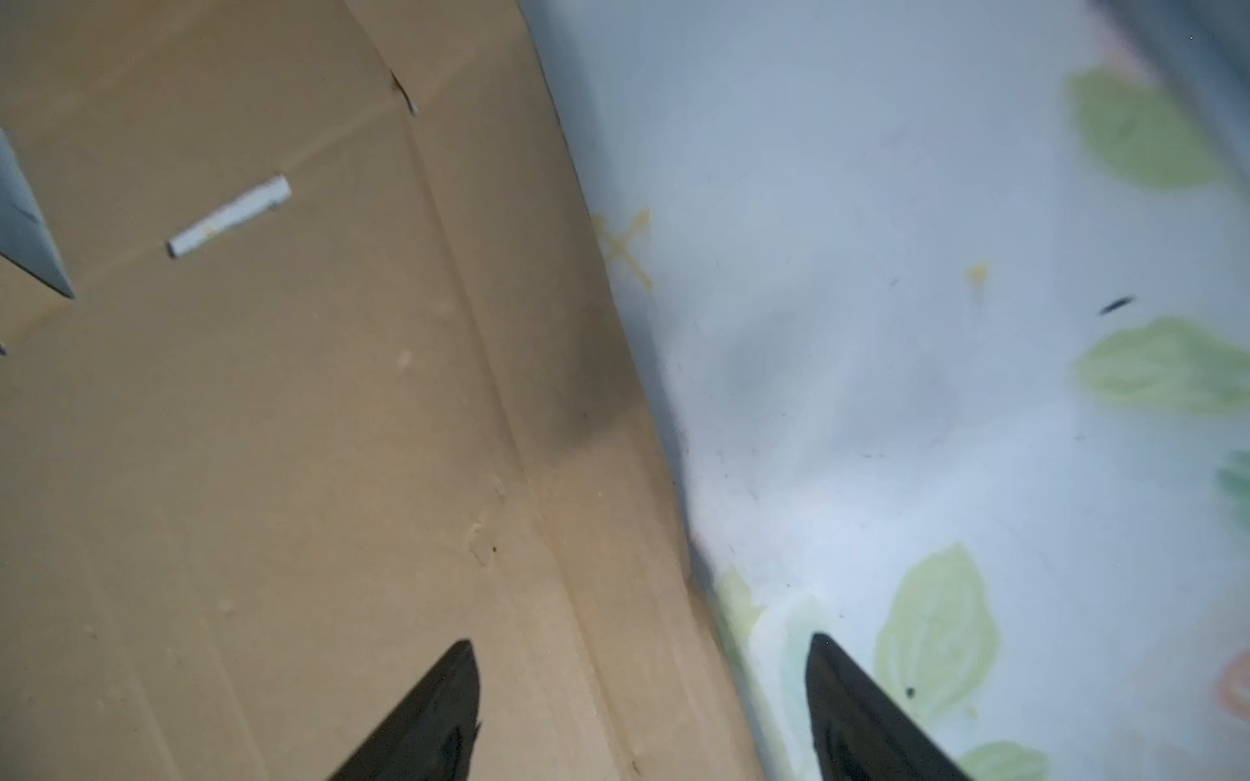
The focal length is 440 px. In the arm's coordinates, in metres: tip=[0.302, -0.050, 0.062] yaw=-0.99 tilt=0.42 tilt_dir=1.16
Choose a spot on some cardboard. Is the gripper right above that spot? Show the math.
Cardboard: at (332, 459)
Where the gripper would land: (667, 558)
Gap right in the picture ≈ -0.123 m
Gap up in the picture ≈ 0.026 m
Picture right, in the arm's axes = (cos(yaw), sin(yaw)) = (cos(-0.99), sin(-0.99)) = (0.549, -0.836)
Picture up, in the arm's axes = (-sin(yaw), cos(yaw)) = (0.836, 0.549)
Move = gap right × picture right + gap up × picture up = -0.123 × (0.549, -0.836) + 0.026 × (0.836, 0.549) = (-0.046, 0.117) m
Target = tip + move = (0.302, -0.050) + (-0.046, 0.117) = (0.256, 0.067) m
Distance to move = √((-0.046)² + 0.117²) = 0.126 m
Lined up (within 0.02 m)? 0.126 ≥ 0.02, so no
